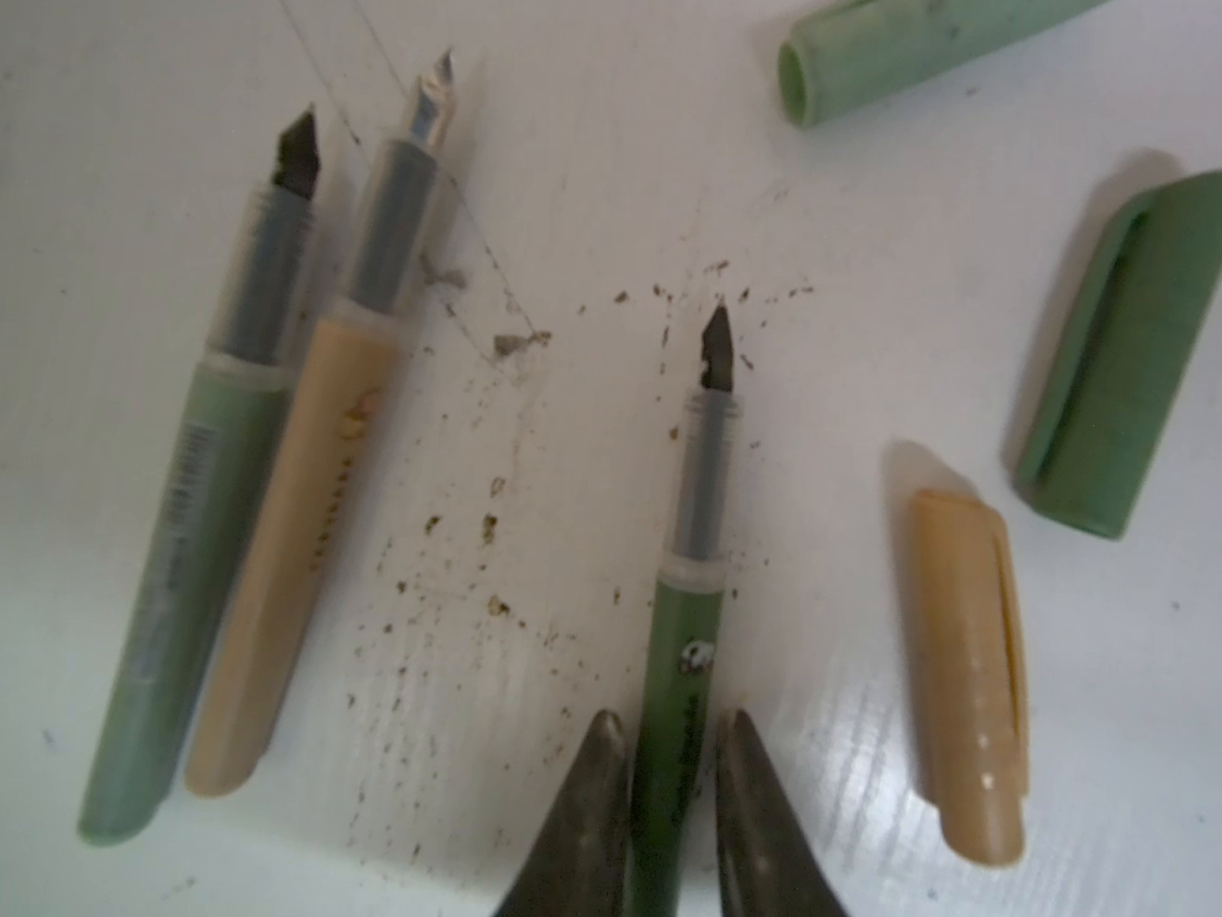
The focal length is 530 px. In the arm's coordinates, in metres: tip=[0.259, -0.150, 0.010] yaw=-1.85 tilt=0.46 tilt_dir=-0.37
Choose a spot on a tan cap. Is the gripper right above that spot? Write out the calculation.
Tan cap: pixel (968, 635)
Where the gripper would land: (674, 740)
Error right in the image ≈ 0.048 m
Error up in the image ≈ 0.021 m
Image right, in the arm's axes = (cos(yaw), sin(yaw)) = (cos(-1.85), sin(-1.85)) = (-0.276, -0.961)
Image up, in the arm's axes = (-sin(yaw), cos(yaw)) = (0.961, -0.276)
Move = error right × image right + error up × image up = 0.048 × (-0.276, -0.961) + 0.021 × (0.961, -0.276) = (0.007, -0.052) m
New position = tip + move = (0.259, -0.150) + (0.007, -0.052) = (0.266, -0.202) m
Distance to move = √(0.007² + (-0.052)²) = 0.052 m
Lined up (within 0.02 m)? 0.052 ≥ 0.02, so no
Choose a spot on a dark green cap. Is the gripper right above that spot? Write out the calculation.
Dark green cap: pixel (1163, 247)
Where the gripper would land: (674, 740)
Error right in the image ≈ 0.077 m
Error up in the image ≈ 0.079 m
Image right, in the arm's axes = (cos(yaw), sin(yaw)) = (cos(-1.85), sin(-1.85)) = (-0.276, -0.961)
Image up, in the arm's axes = (-sin(yaw), cos(yaw)) = (0.961, -0.276)
Move = error right × image right + error up × image up = 0.077 × (-0.276, -0.961) + 0.079 × (0.961, -0.276) = (0.055, -0.096) m
New position = tip + move = (0.259, -0.150) + (0.055, -0.096) = (0.314, -0.246) m
Distance to move = √(0.055² + (-0.096)²) = 0.111 m
Lined up (within 0.02 m)? 0.111 ≥ 0.02, so no
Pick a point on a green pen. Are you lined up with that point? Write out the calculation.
Green pen: pixel (235, 401)
Where the gripper would land: (674, 740)
Error right in the image ≈ -0.071 m
Error up in the image ≈ 0.057 m
Image right, in the arm's axes = (cos(yaw), sin(yaw)) = (cos(-1.85), sin(-1.85)) = (-0.276, -0.961)
Image up, in the arm's axes = (-sin(yaw), cos(yaw)) = (0.961, -0.276)
Move = error right × image right + error up × image up = -0.071 × (-0.276, -0.961) + 0.057 × (0.961, -0.276) = (0.074, 0.052) m
New position = tip + move = (0.259, -0.150) + (0.074, 0.052) = (0.333, -0.098) m
Distance to move = √(0.074² + 0.052²) = 0.090 m
Lined up (within 0.02 m)? 0.090 ≥ 0.02, so no
